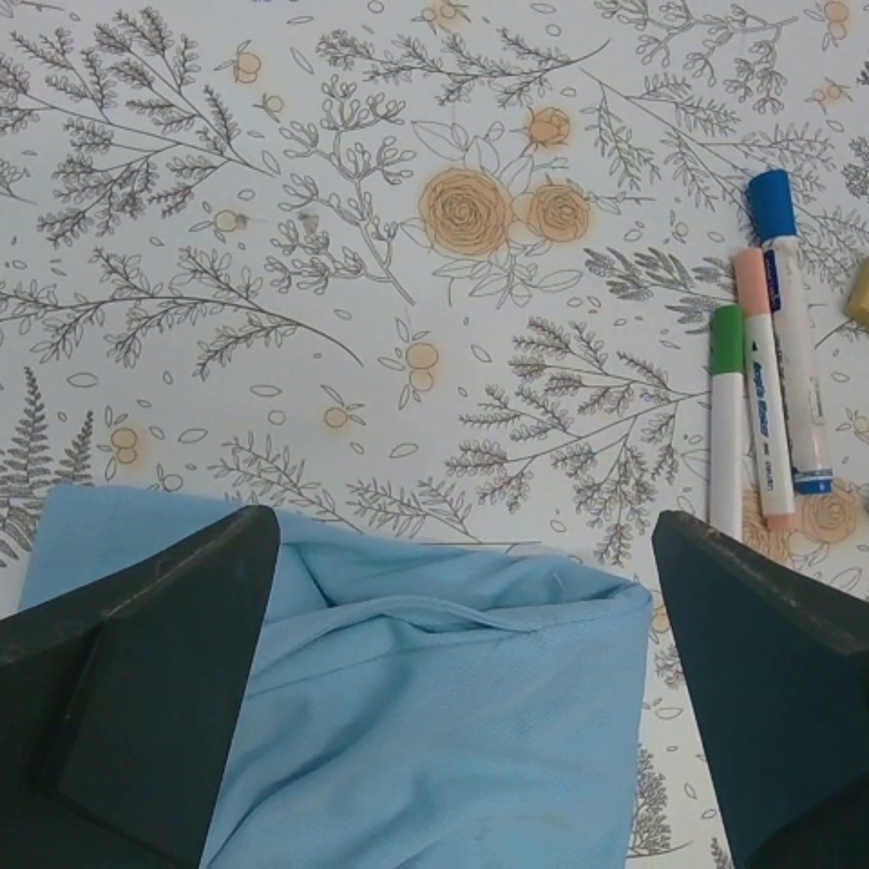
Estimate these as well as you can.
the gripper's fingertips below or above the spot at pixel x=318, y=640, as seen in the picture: above
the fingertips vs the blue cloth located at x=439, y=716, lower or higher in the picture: higher
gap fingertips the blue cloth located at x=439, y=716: 0.120 m
